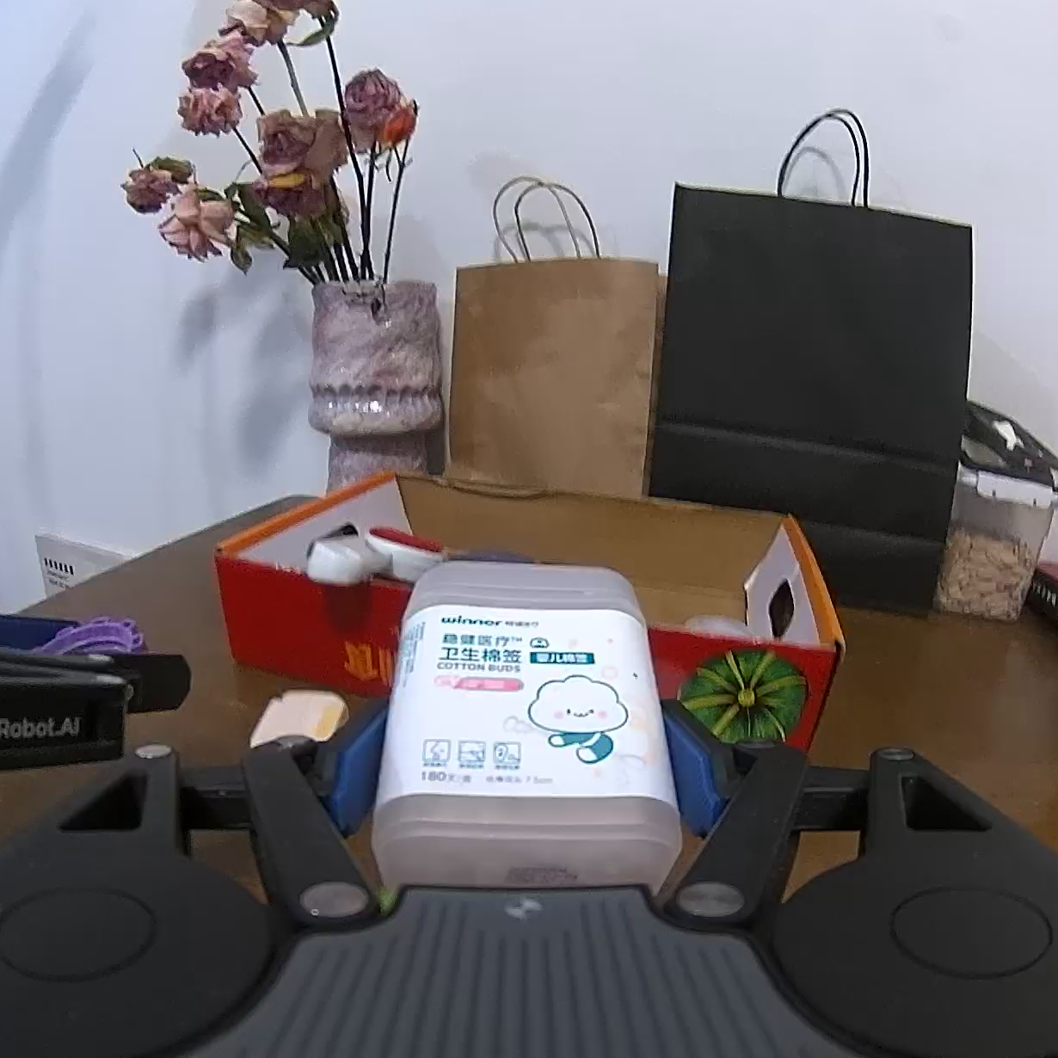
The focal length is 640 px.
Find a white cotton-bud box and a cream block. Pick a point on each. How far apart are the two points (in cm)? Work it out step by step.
White cotton-bud box: at (524, 698), depth ≈ 12.2 cm
Cream block: at (300, 714), depth ≈ 24.3 cm
Gap across the image ≈ 9.8 cm
Depth gap = 24.3 - 12.2 = 12.1 cm
Total distance = √(gap across the image² + depth gap²) = √(9.8² + 12.1²) = 15.6 cm
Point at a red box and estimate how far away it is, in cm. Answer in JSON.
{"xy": [747, 679], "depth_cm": 26.2}
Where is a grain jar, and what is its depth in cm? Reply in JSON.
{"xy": [996, 532], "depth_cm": 42.5}
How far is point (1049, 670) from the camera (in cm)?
35.7
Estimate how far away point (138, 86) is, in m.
0.652
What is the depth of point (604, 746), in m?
0.114
